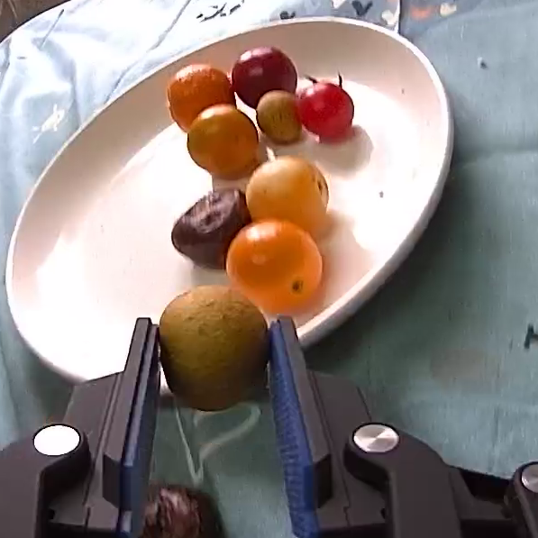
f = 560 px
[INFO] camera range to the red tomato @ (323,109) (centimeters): 28.4
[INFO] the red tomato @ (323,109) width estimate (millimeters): 29
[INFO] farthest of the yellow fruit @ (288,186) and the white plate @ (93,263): white plate
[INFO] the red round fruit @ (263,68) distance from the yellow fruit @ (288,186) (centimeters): 10.9
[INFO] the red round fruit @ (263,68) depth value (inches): 12.6
